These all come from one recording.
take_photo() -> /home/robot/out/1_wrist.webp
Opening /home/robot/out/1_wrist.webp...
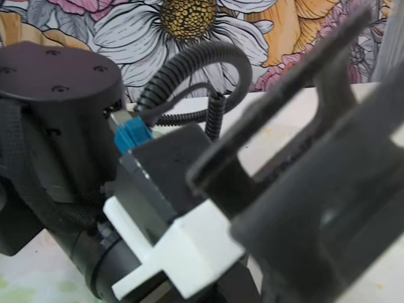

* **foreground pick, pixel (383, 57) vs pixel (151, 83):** Pixel (151, 83)
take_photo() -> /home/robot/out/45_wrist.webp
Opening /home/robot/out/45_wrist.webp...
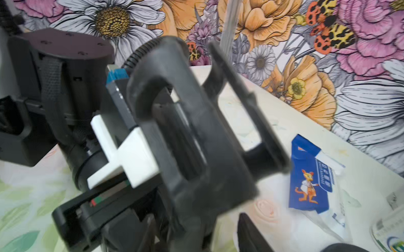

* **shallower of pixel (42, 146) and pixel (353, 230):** Pixel (42, 146)
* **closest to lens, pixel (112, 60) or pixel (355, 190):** Pixel (112, 60)
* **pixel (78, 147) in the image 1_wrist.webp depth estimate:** 6.8 in
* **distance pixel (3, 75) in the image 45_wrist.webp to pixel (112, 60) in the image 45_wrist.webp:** 3.5 in
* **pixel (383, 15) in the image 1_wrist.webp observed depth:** 23.7 in
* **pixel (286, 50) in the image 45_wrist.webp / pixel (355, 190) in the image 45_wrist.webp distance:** 16.2 in
